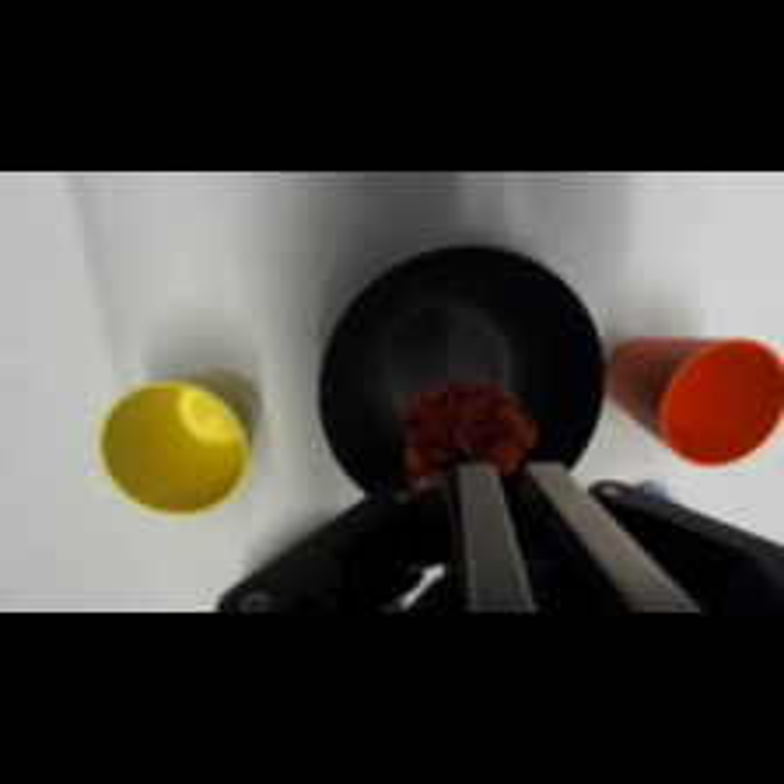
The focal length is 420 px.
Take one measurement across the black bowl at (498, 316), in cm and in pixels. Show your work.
True size ≈ 16.7 cm
Edge pixels: (325, 380), (599, 347)
Size in the image = √((599 - 325)² + (380 - 347)²) = 276 px
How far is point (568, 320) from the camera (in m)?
0.26
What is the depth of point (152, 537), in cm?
32.8
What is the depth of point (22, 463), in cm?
30.6
